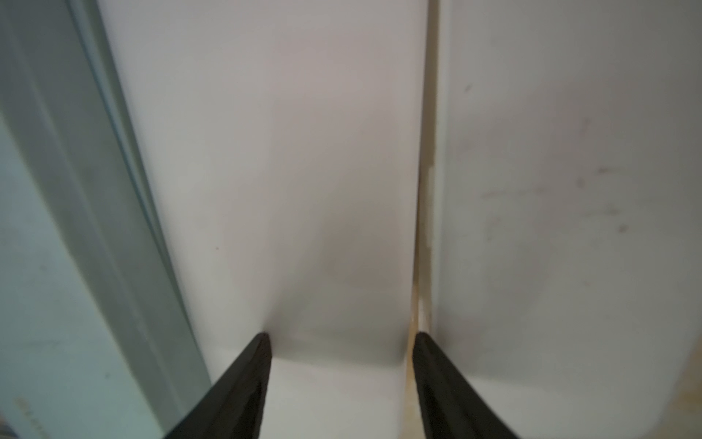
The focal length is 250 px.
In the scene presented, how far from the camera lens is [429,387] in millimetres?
79

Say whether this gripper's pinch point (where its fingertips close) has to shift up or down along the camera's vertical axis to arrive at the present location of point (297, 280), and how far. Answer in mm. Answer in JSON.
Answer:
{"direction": "up", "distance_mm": 26}

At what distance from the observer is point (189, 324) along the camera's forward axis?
0.107m

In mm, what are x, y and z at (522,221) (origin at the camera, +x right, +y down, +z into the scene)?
(56, 3, 76)

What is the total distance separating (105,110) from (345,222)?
78mm

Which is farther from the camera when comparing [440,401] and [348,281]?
[348,281]

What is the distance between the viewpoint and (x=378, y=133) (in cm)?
7.1

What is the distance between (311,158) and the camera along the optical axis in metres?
0.074

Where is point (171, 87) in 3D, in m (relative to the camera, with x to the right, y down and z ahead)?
(-0.048, -0.032, 0.069)

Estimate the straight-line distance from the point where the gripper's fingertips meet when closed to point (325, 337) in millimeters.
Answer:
9

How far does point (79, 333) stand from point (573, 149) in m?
0.162

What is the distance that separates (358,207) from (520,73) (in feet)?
0.181

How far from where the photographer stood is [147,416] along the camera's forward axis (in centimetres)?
9.3

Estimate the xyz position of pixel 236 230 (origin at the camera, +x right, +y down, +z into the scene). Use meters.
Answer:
(-0.037, 0.006, 0.085)

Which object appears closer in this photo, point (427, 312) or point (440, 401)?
point (440, 401)

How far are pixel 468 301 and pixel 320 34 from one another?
91mm

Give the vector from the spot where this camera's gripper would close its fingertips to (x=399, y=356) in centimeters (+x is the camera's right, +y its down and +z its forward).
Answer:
(2.2, 0.4, 0.3)

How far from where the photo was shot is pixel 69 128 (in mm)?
66

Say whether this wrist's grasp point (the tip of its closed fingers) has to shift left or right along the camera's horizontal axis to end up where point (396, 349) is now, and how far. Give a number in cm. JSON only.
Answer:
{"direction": "right", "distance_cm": 2.1}

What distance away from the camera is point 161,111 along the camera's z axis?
2.82 inches

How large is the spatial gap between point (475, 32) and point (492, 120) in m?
0.021

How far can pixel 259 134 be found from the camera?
0.071 meters

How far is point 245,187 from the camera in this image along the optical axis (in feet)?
0.256

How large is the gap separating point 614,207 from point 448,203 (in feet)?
0.148
